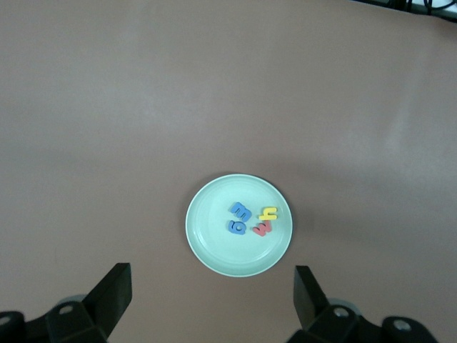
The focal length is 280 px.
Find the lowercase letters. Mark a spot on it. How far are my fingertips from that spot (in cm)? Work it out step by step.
Where the fingertips would meet: at (213, 279), depth: about 16.4 cm
Lowercase letters: at (263, 228), depth: about 53.2 cm
Ahead = object depth - fingertip depth = 53.2 - 16.4 = 36.8 cm
Right of the fingertips: about 7.4 cm
Down from the fingertips: about 4.1 cm
Distance = sqrt(ahead^2 + right^2 + down^2) = sqrt(36.8^2 + 7.4^2 + 4.1^2) = 37.8 cm
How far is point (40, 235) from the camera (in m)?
0.56
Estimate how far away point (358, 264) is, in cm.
54.7
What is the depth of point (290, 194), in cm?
53.2
